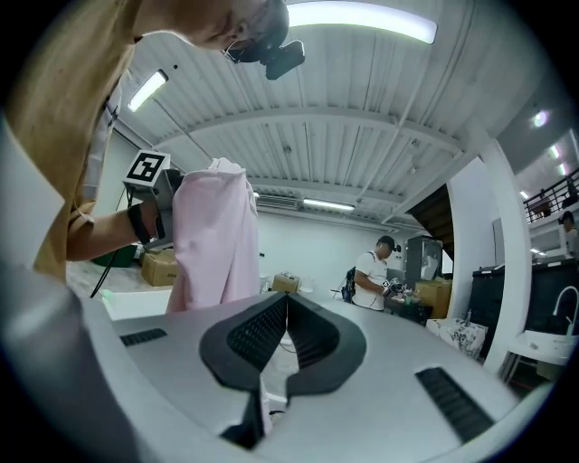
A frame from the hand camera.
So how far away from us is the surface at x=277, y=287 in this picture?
337.6cm
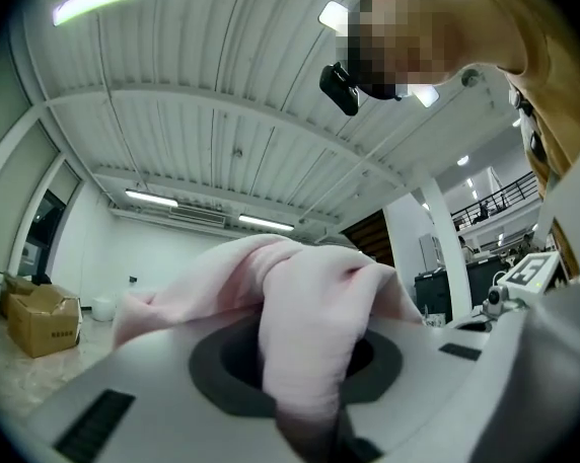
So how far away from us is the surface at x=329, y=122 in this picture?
151.5cm
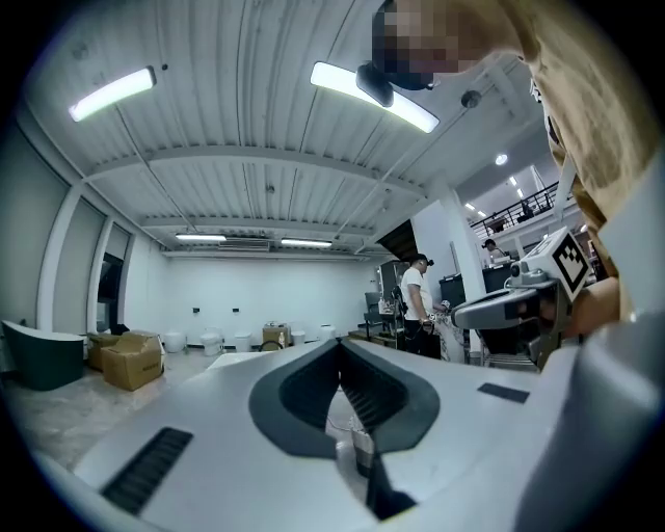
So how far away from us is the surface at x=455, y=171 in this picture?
181.4cm
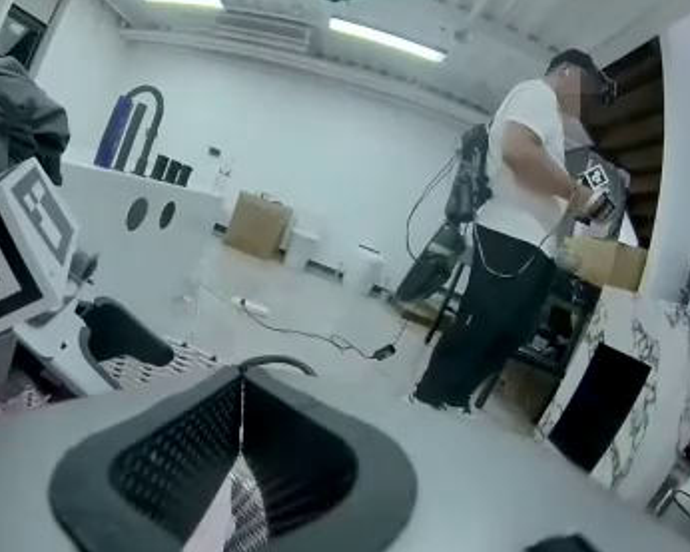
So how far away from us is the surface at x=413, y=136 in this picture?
393.0cm
